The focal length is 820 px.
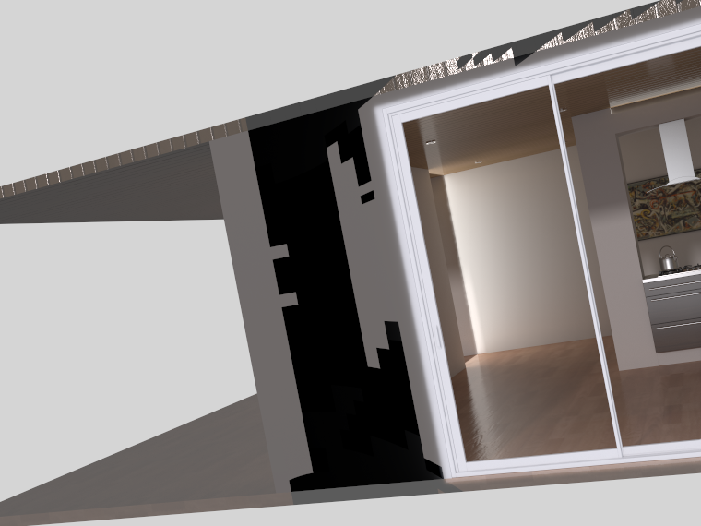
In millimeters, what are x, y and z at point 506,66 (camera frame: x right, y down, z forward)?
(1018, -1277, 5310)

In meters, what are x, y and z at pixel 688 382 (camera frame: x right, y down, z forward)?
(3.03, 1.07, 7.22)

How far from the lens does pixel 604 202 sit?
842cm

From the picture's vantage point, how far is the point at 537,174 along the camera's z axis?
11.6 meters

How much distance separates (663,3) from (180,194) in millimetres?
5471

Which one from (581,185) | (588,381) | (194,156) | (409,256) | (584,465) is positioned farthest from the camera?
(581,185)

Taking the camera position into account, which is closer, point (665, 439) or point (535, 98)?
point (665, 439)

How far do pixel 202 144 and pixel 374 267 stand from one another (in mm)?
1685

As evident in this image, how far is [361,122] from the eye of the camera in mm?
5728

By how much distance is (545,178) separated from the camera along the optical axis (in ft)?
37.8

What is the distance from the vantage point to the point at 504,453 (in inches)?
237

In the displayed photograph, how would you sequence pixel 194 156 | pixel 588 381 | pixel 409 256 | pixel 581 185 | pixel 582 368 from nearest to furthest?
pixel 409 256
pixel 194 156
pixel 588 381
pixel 582 368
pixel 581 185

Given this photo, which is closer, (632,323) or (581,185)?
(632,323)

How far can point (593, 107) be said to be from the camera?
8105 millimetres

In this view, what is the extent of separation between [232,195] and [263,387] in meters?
1.46

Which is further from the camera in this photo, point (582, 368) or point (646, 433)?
point (582, 368)

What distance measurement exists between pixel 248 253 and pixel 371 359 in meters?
1.23

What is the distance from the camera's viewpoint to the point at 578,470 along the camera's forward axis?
5281mm

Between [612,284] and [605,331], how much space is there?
3101mm

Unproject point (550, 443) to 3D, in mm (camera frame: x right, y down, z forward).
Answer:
(1490, 1346, 6042)

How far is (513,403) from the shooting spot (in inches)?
308

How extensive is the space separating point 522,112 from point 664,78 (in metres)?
1.27

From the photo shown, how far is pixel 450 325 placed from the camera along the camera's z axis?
10.6 meters
